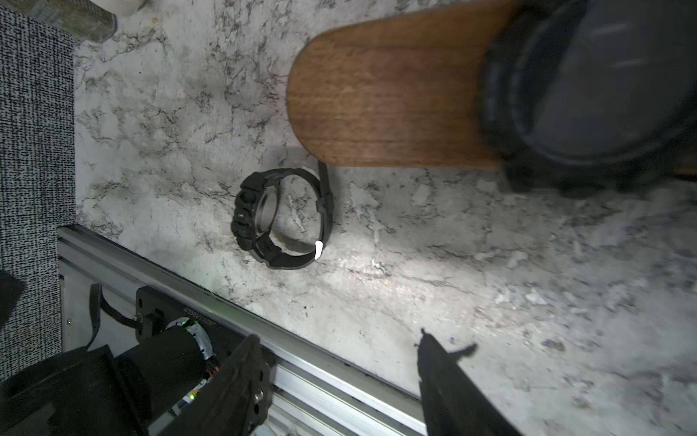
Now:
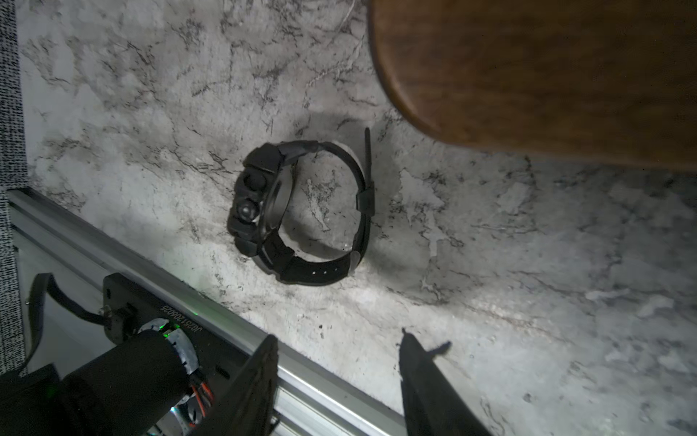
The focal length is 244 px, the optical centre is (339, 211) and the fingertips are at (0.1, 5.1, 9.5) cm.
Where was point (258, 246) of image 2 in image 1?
[252, 242]
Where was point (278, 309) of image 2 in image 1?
[273, 298]
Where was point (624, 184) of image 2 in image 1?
[484, 179]
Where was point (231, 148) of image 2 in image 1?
[234, 178]
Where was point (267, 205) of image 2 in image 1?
[257, 212]
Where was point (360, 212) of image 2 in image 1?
[320, 213]
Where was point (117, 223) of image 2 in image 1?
[148, 244]
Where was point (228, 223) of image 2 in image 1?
[232, 231]
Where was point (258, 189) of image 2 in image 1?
[249, 201]
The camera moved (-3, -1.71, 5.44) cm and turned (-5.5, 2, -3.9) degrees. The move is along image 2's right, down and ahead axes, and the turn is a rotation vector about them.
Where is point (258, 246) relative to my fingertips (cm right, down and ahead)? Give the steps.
In image 1: (252, 242)
Lens distortion: small
With the camera's turn undone = (252, 242) rotated by (5.5, -2, 3.9) degrees = (242, 212)
Parallax in y = 212 - 246 = -34 px
Pixels from centre = 212 - 211 = 1 px
Depth = (focal length * move down - pixels from centre * move ahead) / parallax = (244 * (-1.71) - 1 * 5.44) / (-34) = (-417.24 - 5.44) / (-34) = -422.68 / (-34) = 12.4 cm
Right of the camera ≈ -4.1 cm
Down from the camera ≈ 1.6 cm
From the fingertips = (right, down, depth) - fingertips = (-4.1, 1.6, 12.4) - (0.1, 5.1, 9.5) = (-4.2, -3.5, 2.9) cm
Is that point where the fingertips would close? no
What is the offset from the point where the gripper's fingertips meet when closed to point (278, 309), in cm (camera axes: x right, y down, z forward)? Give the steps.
In image 1: (273, 298)
Lens distortion: small
With the camera's turn undone = (273, 298) rotated by (5.5, -2, 3.9) degrees = (261, 268)
Parallax in y = 268 - 309 = -41 px
Pixels from centre = 268 - 211 = 57 px
Depth = (focal length * move down - pixels from centre * move ahead) / parallax = (244 * (-1.71) - 57 * 5.44) / (-41) = (-417.24 - 310.08) / (-41) = -727.32 / (-41) = 17.7 cm
Right of the camera ≈ -4.4 cm
Down from the camera ≈ 6.6 cm
From the fingertips = (right, down, depth) - fingertips = (-4.4, 6.6, 17.7) - (0.1, 5.1, 9.5) = (-4.5, 1.5, 8.2) cm
Is that point where the fingertips would close? no
